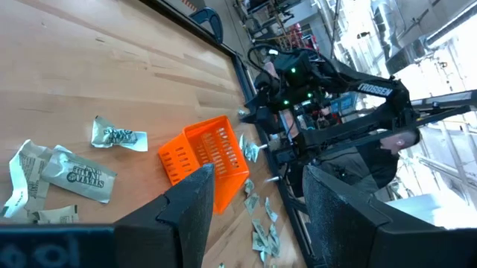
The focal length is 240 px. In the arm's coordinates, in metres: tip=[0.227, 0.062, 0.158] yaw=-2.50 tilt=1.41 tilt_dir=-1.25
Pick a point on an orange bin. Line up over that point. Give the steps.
Orange bin: pixel (206, 144)
Spot straight below the gripper: (31, 254)
Gap right in the image ≈ 0.144 m
Gap up in the image ≈ 0.242 m
Image right, in the arm's axes = (cos(yaw), sin(yaw)) = (cos(-2.50), sin(-2.50)) = (-0.801, -0.598)
Image up, in the arm's axes = (-sin(yaw), cos(yaw)) = (0.598, -0.801)
Move = gap right * image right + gap up * image up = 0.144 * (-0.801, -0.598) + 0.242 * (0.598, -0.801) = (0.029, -0.280) m
Target = tip + move = (0.227, 0.062) + (0.029, -0.280) = (0.256, -0.218) m
Distance to move = sqrt(0.029^2 + (-0.280)^2) = 0.281 m
Lined up already (within 0.02 m)? 0.281 >= 0.02, so no
